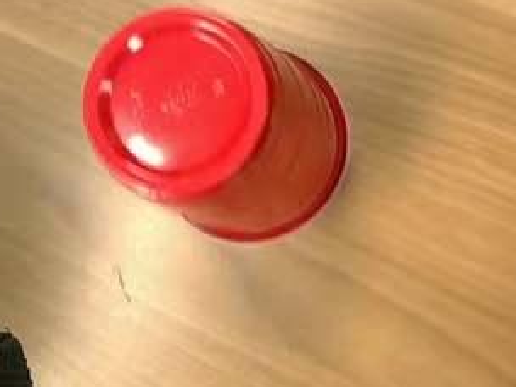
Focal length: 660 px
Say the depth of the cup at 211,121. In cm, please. 20.6
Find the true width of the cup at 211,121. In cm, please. 6.0
